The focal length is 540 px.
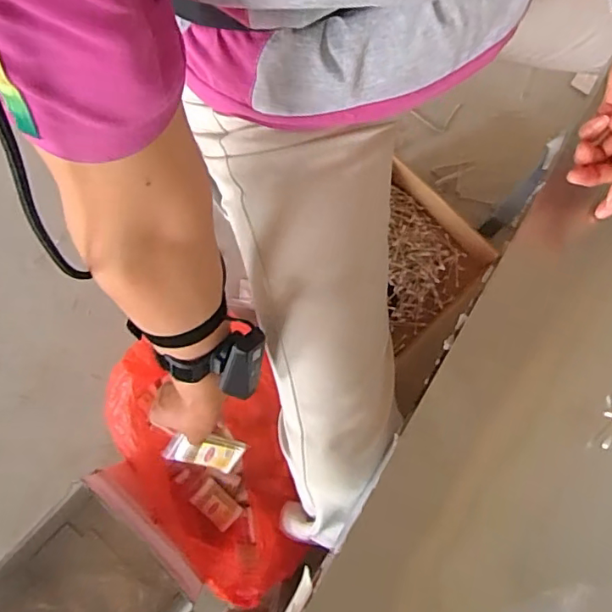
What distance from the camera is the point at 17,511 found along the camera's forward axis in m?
0.87

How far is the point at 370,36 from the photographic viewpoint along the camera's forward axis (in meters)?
0.37

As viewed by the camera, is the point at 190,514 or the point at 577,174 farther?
the point at 190,514

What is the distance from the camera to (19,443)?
913 millimetres

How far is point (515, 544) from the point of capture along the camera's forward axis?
1.02 m

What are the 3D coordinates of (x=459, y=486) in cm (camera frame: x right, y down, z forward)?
(32.2, 37.9, 112.7)

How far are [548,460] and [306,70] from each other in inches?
38.23

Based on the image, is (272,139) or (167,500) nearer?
(272,139)

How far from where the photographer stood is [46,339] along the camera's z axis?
963mm

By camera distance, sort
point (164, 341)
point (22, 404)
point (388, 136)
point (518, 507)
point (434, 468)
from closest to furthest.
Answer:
point (164, 341) < point (388, 136) < point (22, 404) < point (518, 507) < point (434, 468)

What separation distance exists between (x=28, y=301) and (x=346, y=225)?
71.9cm

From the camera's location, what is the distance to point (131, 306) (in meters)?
0.40

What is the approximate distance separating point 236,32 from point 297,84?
5.8cm

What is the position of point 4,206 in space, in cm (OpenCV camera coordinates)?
(-56.8, -18.8, 101.6)

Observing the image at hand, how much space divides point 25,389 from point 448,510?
851 millimetres

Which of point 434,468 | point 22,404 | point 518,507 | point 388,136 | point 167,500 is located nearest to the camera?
point 388,136

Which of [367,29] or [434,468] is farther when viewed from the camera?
[434,468]

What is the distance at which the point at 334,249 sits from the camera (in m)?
0.50

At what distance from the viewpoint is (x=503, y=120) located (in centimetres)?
108.9

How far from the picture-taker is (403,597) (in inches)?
42.26

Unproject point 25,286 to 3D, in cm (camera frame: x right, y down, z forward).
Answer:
(-50.9, -3.6, 98.0)

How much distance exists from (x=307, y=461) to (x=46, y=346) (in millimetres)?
656
